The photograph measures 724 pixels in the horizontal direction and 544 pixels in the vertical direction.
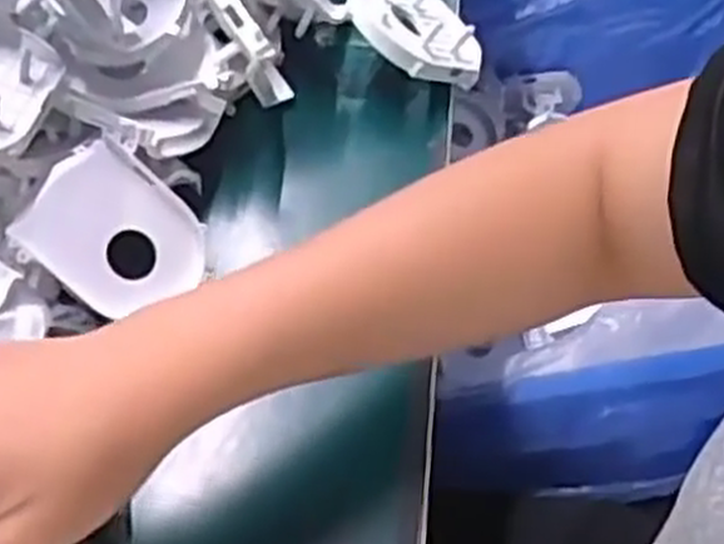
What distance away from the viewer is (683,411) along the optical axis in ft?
2.18

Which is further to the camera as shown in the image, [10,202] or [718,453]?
[10,202]

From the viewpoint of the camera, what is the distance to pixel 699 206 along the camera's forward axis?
1.076ft

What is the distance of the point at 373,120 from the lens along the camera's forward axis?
0.55 meters

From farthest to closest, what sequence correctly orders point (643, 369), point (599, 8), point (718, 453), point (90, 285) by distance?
point (599, 8) → point (643, 369) → point (90, 285) → point (718, 453)

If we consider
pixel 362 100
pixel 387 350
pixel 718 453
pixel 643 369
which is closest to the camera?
pixel 718 453

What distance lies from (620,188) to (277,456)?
0.19 meters

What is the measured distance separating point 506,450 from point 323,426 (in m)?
0.24

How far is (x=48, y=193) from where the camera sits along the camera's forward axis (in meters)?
0.43

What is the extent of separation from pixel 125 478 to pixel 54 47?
0.24 m

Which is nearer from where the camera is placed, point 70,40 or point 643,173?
point 643,173

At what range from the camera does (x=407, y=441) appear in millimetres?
433

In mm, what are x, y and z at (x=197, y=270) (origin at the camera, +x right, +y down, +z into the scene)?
(-78, -1, 470)

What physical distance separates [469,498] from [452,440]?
4.8 centimetres

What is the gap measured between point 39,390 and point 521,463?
1.391 feet

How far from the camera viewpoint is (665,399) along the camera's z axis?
0.65 m

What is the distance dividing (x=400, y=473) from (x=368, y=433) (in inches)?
1.14

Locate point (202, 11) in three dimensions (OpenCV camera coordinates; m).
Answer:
(-0.084, -0.137, 0.522)

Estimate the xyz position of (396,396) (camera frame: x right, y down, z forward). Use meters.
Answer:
(0.016, 0.057, 0.447)

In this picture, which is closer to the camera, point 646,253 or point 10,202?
point 646,253

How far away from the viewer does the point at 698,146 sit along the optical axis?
1.104 feet

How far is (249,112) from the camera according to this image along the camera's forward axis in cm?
52.8

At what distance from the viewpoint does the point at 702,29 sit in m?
0.89
